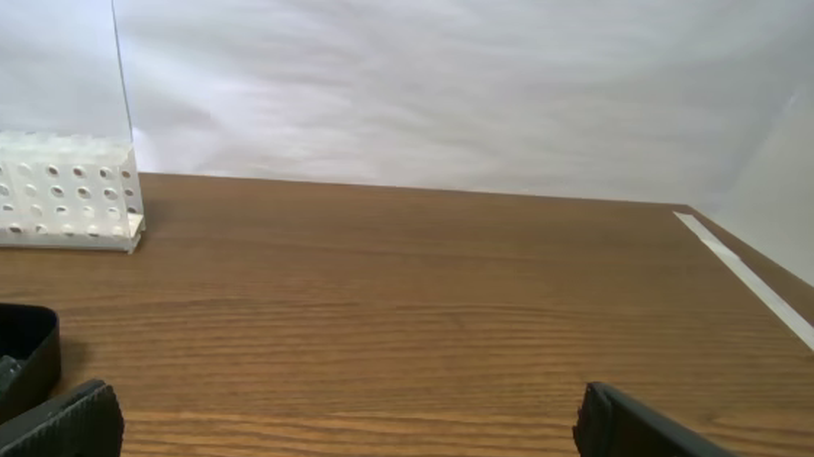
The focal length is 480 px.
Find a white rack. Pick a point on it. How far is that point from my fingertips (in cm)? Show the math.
Where the fingertips would meet: at (348, 411), depth ≈ 9.9 cm
White rack: at (6, 189), depth ≈ 40.8 cm
Ahead = object depth - fingertip depth = 40.8 - 9.9 = 30.9 cm
Right of the fingertips ≈ -29.5 cm
Down from the fingertips ≈ -9.6 cm
Total distance = √(ahead² + right² + down²) = √(30.9² + (-29.5)² + (-9.6)²) = 43.8 cm
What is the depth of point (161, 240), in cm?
47.9
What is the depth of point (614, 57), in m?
0.562
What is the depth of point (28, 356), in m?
0.330
